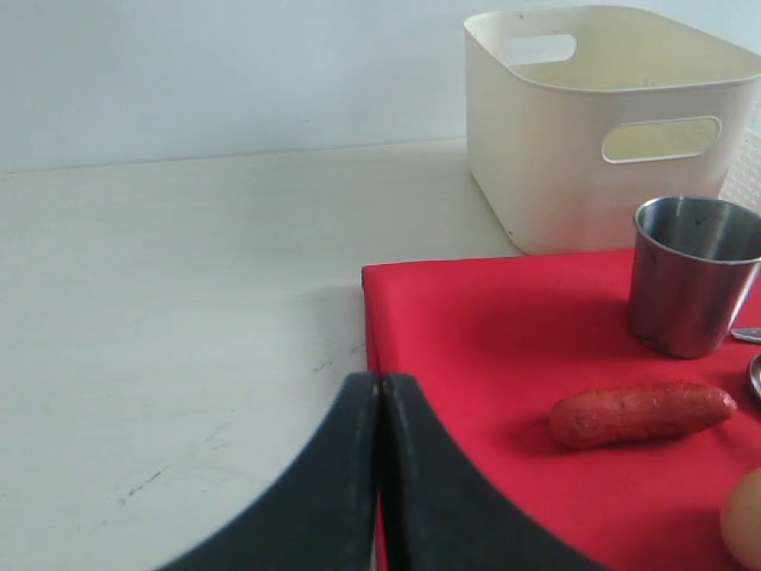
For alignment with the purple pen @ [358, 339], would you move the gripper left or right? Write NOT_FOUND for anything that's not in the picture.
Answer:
NOT_FOUND
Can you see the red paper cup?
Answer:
no
Find the cup and give the pixel. Write NOT_FOUND for anything that's not in the picture.
Answer:
[692, 274]
